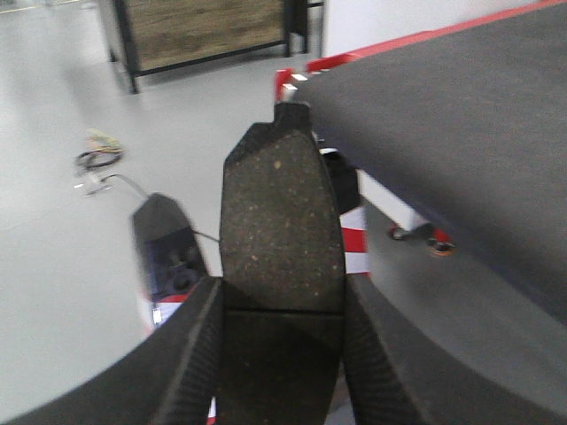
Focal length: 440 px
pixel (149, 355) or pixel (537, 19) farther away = pixel (537, 19)
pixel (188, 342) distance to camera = 8.4 centimeters
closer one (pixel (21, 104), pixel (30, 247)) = pixel (30, 247)
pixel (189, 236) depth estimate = 77.2 centimeters
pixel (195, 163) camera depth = 201.4 centimeters
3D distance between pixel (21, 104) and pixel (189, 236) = 227.6 centimeters
